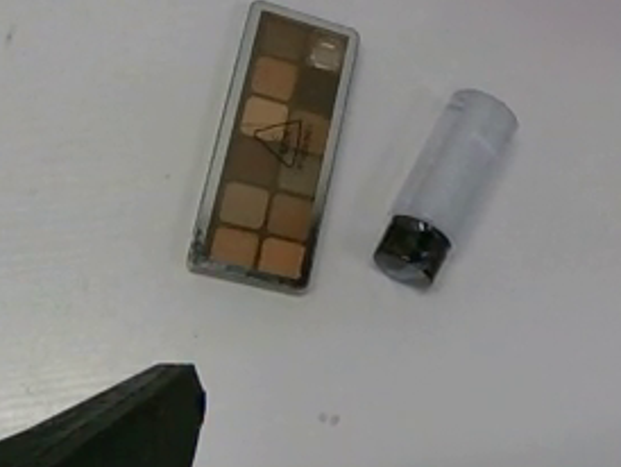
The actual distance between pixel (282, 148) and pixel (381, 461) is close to 14.5 centimeters.
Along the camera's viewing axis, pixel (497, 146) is 40.3 centimeters out.
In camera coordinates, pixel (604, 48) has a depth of 45.8 centimeters.
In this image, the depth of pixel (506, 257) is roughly 41.9 centimeters.
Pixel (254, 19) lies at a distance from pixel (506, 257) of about 15.9 centimeters.
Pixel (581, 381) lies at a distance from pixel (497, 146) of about 11.9 centimeters.
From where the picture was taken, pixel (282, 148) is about 40.9 centimeters away.
